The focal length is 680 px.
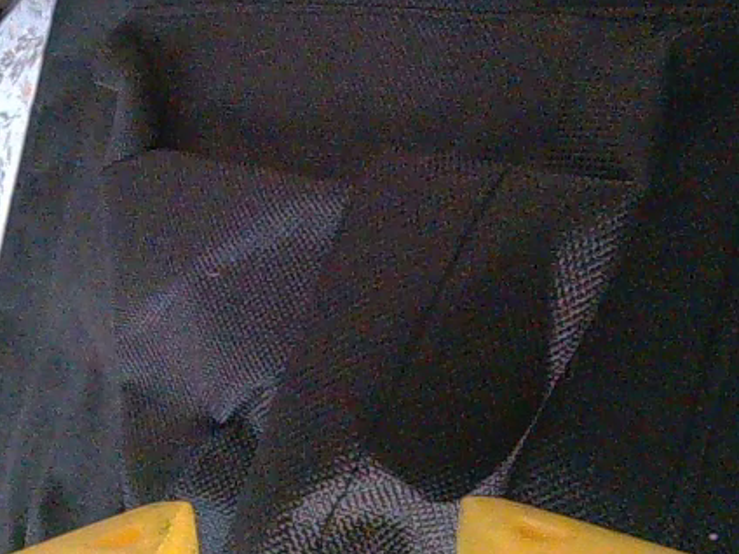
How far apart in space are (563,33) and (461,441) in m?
0.08

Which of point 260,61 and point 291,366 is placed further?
point 260,61

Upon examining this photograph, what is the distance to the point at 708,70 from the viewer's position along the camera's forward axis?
11.2cm

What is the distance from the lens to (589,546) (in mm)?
76

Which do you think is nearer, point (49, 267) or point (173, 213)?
point (173, 213)

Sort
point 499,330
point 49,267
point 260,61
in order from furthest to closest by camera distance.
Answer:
point 49,267 > point 260,61 > point 499,330

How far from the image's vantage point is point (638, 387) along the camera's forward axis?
111 mm

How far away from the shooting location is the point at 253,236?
5.48 inches

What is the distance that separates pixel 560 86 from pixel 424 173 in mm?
31

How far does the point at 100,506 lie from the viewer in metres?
0.17

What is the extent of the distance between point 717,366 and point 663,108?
41mm

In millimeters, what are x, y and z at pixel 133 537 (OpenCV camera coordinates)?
(-28, 30, 78)

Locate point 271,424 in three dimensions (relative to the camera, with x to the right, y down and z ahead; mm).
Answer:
(-16, 24, 112)

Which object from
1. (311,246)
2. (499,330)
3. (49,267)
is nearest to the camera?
(499,330)

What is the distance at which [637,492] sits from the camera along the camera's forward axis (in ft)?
0.36

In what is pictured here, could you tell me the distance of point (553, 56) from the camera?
12.9 centimetres

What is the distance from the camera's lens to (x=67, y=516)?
0.17m

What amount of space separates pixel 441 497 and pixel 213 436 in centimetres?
5.2

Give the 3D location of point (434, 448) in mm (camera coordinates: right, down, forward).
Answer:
(9, 25, 102)

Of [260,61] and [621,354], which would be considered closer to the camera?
[621,354]

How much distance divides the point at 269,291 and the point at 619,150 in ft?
0.22

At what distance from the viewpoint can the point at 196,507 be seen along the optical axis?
0.13m

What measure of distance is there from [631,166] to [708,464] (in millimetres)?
47
